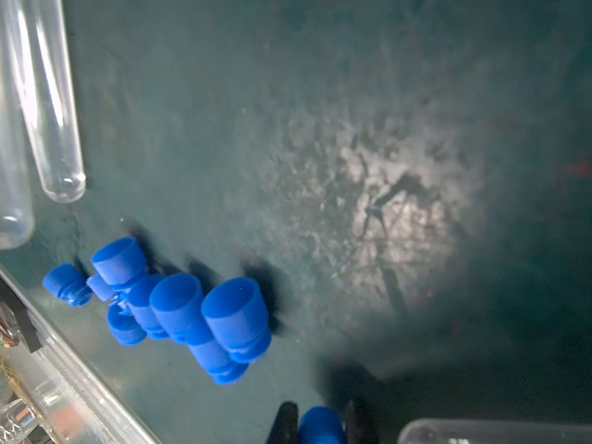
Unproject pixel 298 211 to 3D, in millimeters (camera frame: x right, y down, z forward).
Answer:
(1, -2, 83)

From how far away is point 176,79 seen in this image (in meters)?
0.092

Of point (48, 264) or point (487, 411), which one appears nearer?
point (487, 411)

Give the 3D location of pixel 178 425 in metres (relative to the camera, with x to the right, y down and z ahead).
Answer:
(-0.067, 0.111, 0.204)

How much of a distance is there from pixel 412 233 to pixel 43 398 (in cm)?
66.2

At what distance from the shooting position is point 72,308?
248 mm

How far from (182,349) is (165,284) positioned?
56 millimetres

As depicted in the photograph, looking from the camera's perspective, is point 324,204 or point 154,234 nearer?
point 324,204

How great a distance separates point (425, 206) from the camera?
63 mm

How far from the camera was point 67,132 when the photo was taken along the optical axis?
139 mm

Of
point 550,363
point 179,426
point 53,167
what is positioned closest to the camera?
point 550,363

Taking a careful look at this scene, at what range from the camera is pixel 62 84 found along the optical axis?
0.127 m

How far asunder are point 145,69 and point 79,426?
0.471 metres

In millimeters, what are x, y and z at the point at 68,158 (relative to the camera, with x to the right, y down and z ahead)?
(-92, -24, 146)

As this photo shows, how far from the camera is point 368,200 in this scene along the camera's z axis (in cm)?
7.0

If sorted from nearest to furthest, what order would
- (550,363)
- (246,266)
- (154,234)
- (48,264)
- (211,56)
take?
1. (550,363)
2. (211,56)
3. (246,266)
4. (154,234)
5. (48,264)

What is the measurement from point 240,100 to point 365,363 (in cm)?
6.8

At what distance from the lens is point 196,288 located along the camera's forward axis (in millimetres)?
111

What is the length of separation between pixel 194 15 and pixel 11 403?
85.2 centimetres

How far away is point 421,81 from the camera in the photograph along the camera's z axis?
0.183 ft

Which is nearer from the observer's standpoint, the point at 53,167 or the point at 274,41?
the point at 274,41

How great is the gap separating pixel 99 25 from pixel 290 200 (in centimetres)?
7.6

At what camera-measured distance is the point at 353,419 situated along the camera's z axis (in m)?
0.086
